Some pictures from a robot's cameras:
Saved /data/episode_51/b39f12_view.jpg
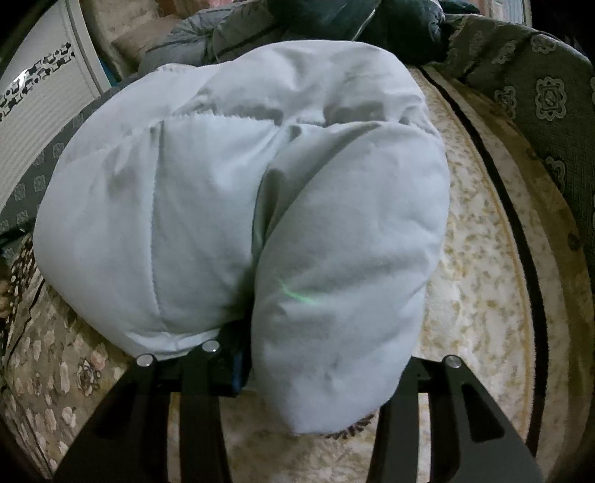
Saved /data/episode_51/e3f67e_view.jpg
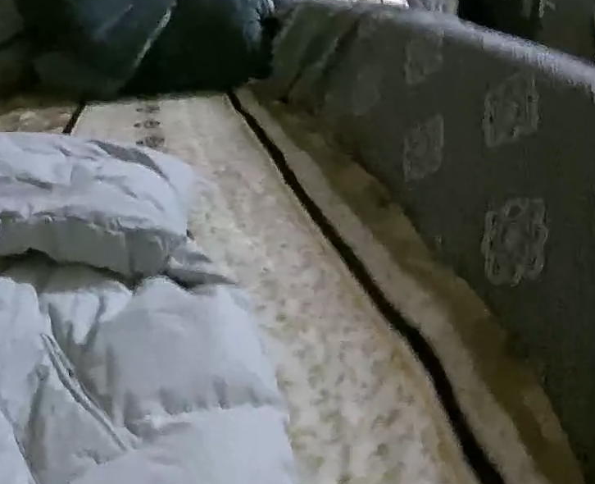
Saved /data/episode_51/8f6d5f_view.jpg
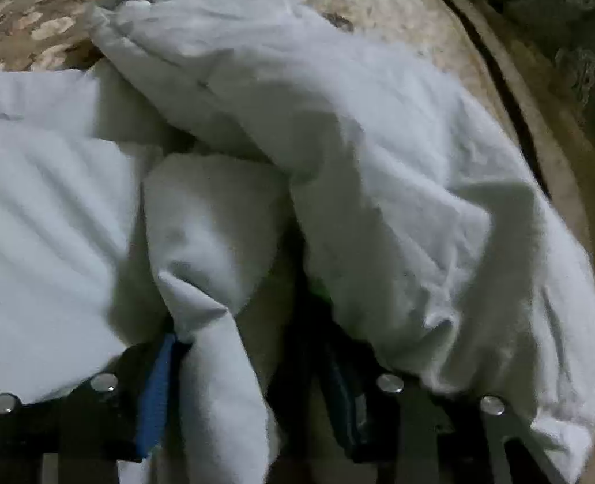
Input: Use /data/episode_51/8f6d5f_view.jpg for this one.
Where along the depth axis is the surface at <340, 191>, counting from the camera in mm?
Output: 98 mm
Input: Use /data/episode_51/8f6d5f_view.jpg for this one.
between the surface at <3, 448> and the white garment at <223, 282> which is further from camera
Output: the white garment at <223, 282>
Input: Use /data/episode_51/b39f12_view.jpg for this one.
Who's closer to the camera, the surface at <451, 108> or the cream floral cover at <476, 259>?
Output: the cream floral cover at <476, 259>
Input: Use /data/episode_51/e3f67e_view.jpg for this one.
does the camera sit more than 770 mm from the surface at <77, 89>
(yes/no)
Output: yes
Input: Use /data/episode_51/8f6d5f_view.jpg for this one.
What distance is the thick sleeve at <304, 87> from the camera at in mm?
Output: 105 mm
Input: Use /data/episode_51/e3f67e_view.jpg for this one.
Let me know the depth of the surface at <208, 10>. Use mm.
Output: 999 mm
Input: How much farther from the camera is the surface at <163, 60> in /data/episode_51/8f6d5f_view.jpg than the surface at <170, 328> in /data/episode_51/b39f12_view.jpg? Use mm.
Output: 51 mm
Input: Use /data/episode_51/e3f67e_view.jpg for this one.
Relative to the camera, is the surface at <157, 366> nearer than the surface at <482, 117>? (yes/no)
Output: yes
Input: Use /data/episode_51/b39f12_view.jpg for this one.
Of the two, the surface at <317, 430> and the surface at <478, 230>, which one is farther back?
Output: the surface at <478, 230>
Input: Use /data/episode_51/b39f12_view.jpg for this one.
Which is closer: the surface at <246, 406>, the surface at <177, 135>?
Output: the surface at <177, 135>
